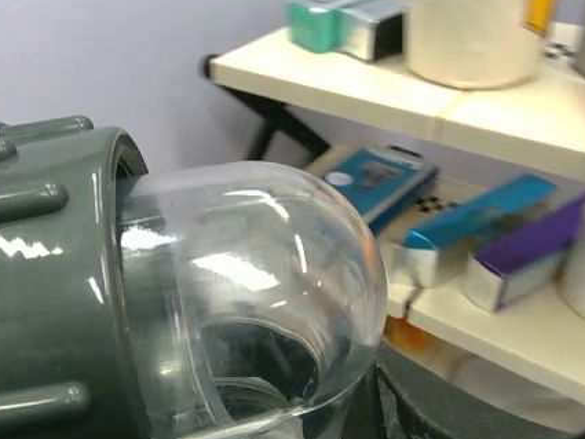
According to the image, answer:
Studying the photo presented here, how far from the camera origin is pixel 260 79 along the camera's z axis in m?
0.498

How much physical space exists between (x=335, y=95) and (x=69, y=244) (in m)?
0.407

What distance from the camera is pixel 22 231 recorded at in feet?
0.240

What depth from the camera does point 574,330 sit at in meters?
0.506

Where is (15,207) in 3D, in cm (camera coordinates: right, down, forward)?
(-3.9, -0.2, 7.3)

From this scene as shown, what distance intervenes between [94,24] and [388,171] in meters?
0.375

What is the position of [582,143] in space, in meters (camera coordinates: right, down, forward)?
(0.191, -0.049, 0.373)

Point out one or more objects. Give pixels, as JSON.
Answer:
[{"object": "dark grey ring nut", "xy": [14, 333]}]

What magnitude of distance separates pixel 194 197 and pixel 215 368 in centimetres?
3.0

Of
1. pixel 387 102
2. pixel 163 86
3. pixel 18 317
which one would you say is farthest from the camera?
pixel 163 86

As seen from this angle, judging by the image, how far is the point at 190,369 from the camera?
0.271ft

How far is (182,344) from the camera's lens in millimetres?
82

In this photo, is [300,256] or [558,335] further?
[558,335]

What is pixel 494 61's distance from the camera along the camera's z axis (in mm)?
434

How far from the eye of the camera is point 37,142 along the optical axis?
87 mm

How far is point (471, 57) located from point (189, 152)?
375mm

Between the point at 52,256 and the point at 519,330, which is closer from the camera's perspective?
the point at 52,256

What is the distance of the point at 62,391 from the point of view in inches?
2.56
